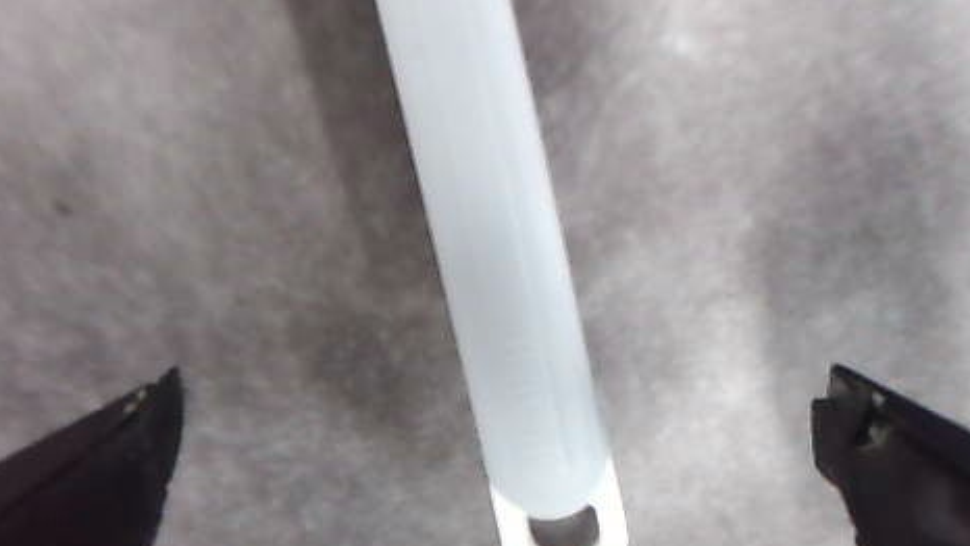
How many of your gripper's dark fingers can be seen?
Two of the gripper's fingers can be seen.
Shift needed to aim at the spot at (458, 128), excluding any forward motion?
Left by 0.6 centimetres / up by 3.6 centimetres.
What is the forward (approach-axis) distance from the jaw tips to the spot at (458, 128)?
1.3 centimetres.
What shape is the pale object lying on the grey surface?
Long and narrow, like a strip
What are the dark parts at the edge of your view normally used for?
Gripping and picking things up
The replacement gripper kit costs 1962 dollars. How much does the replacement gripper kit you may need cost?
The replacement gripper kit costs 1962 dollars.
